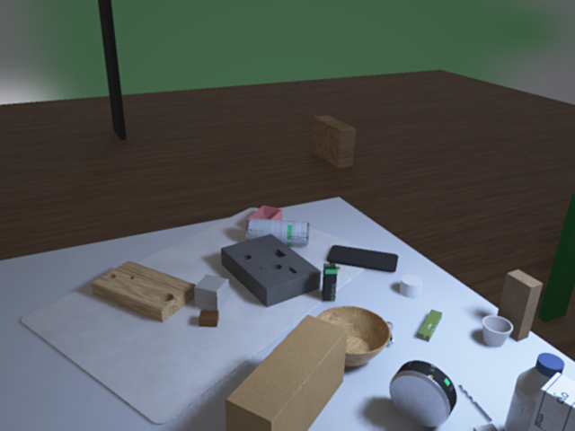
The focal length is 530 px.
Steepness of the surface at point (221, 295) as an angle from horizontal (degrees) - 90°
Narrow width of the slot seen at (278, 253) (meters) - 0.017 m
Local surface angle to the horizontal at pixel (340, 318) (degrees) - 62°
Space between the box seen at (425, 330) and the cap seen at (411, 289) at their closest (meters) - 0.053 m
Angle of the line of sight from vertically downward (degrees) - 64°
